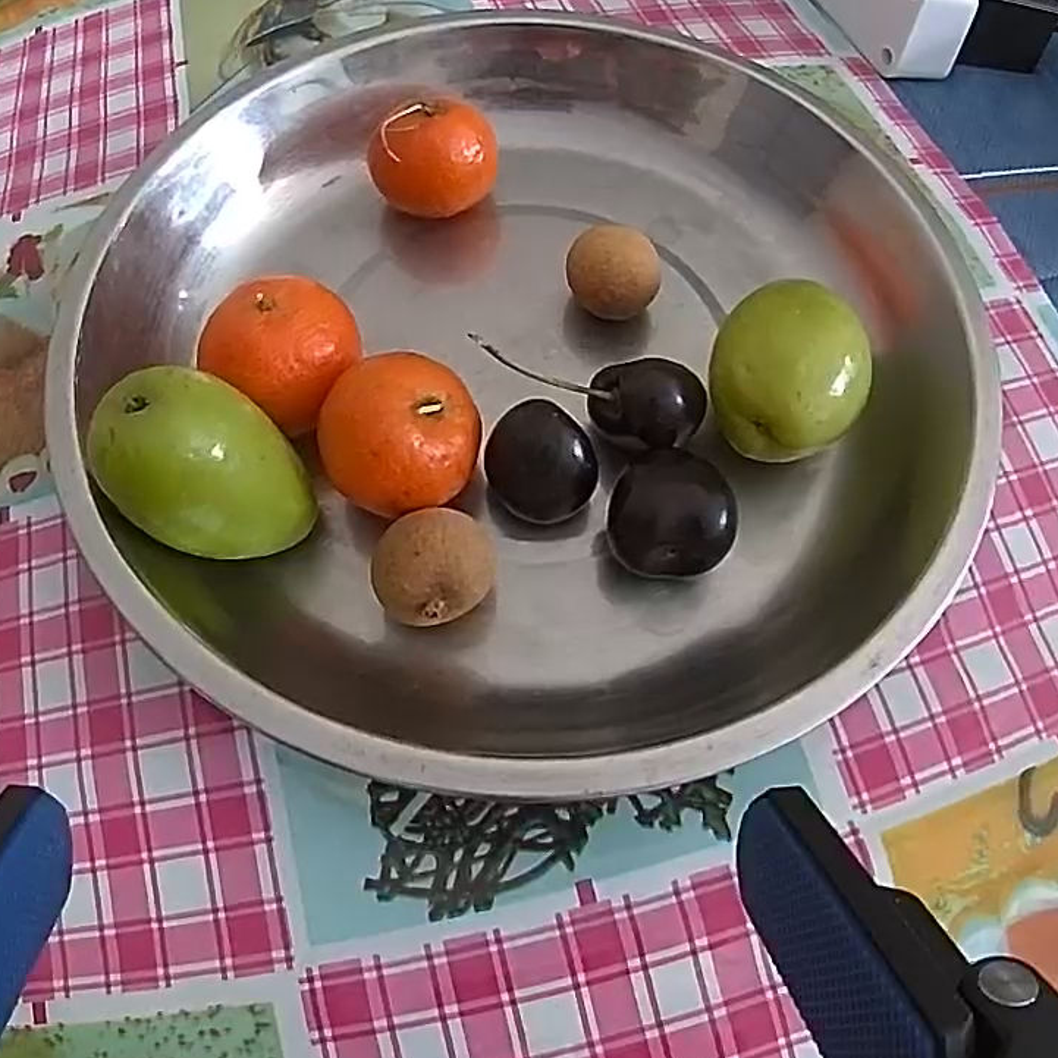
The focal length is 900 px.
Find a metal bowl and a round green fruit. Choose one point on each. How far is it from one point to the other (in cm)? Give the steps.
Metal bowl: pixel (593, 678), depth ≈ 19.4 cm
Round green fruit: pixel (194, 465), depth ≈ 18.2 cm
Gap in the image plane ≈ 9.6 cm
Depth gap = 19.4 - 18.2 = 1.2 cm
Straight-line distance = sqrt(gap in the image plane^2 + depth gap^2) = sqrt(9.6^2 + 1.2^2) = 9.7 cm
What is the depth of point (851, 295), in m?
0.22
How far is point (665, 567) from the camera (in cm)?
19.3
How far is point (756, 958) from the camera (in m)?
0.16
